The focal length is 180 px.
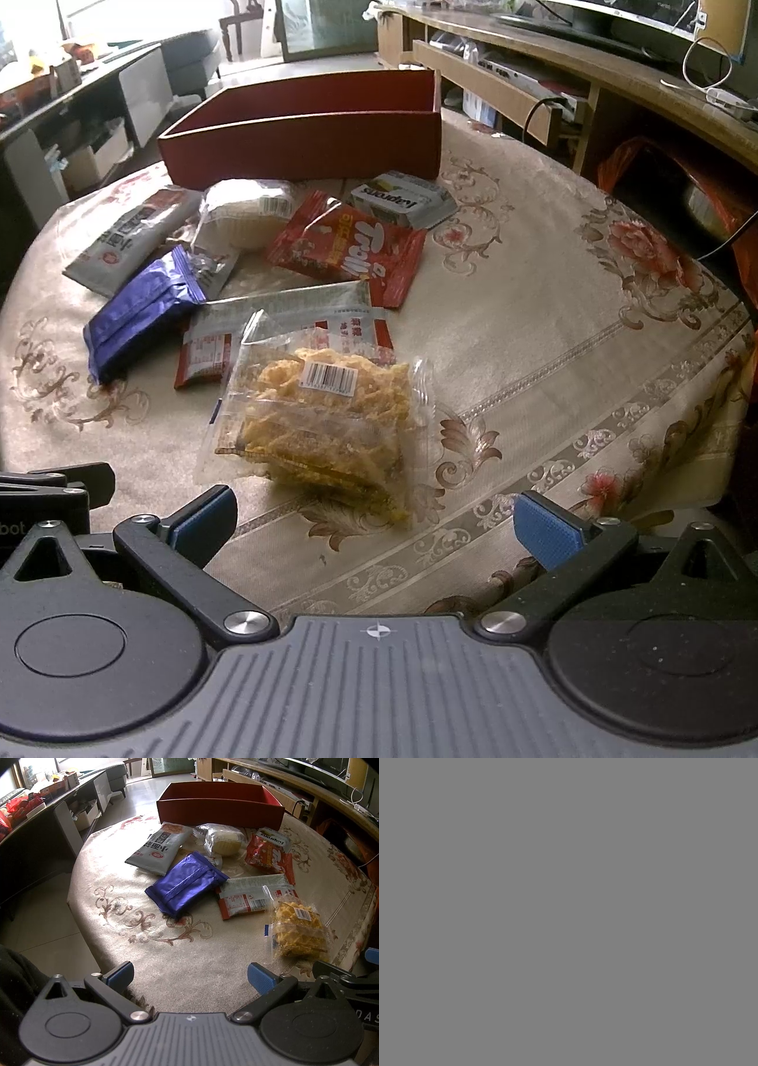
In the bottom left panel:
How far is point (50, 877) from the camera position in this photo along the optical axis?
0.563 meters

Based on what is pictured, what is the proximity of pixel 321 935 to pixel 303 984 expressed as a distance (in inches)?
5.92

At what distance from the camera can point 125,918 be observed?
23.8 centimetres

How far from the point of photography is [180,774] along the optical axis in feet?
6.479

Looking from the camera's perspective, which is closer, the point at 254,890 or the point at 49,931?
the point at 254,890

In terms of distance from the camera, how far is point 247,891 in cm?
23.7

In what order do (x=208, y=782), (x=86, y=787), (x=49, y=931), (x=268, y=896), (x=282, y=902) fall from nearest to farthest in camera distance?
(x=282, y=902) → (x=268, y=896) → (x=208, y=782) → (x=49, y=931) → (x=86, y=787)

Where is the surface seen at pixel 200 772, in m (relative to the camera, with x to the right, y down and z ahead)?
(0.097, -1.470, 1.254)

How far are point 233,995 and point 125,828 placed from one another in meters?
0.432

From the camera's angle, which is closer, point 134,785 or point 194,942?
point 194,942

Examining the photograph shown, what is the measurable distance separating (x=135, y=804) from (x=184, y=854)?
1.363 meters

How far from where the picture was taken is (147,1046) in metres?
0.043

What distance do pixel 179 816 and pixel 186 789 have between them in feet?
0.572

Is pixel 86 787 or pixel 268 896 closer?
pixel 268 896

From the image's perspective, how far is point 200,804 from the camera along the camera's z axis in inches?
12.23

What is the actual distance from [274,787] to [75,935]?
0.991 metres

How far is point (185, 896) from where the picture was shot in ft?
0.763

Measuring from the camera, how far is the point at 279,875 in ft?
0.821

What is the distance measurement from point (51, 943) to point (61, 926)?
8.8 centimetres

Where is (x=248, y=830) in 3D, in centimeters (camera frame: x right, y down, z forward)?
(13.1, -21.1, 34.6)

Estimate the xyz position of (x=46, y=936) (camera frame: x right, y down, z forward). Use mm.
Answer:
(-608, 58, 560)

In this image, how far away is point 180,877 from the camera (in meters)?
0.246

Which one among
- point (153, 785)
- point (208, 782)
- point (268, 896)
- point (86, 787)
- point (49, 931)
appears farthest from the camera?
point (153, 785)
